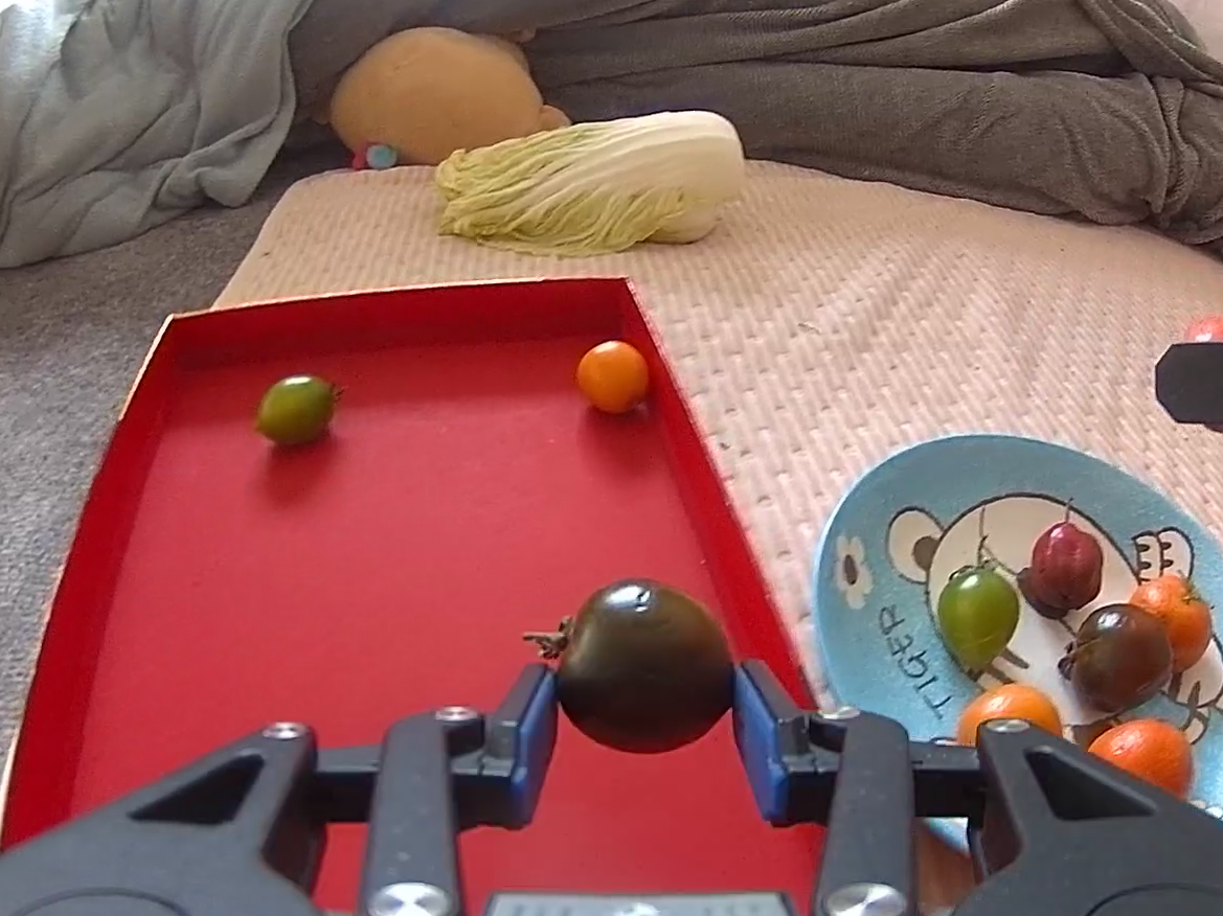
Q1. If a push sent the green tomato near (979,610) sliding away from the tan plush toy, which direction would it head from the camera's viewpoint, left or right?
A1. Right.

Q2. If the tan plush toy and the green tomato near (979,610) were both pushed leftward across the camera's view, which of the tan plush toy or the green tomato near (979,610) would be in the lead?
A2. The tan plush toy.

Q3. Suppose a cable pulls the green tomato near (979,610) and the tan plush toy toward the lens at the same speed. Does the tan plush toy arrive first?
A3. No.

Q4. If a hook dragged the red tray near (368,577) horizontally until it reached the nearer side edge of the picture, would it move left or right?
A4. Left.

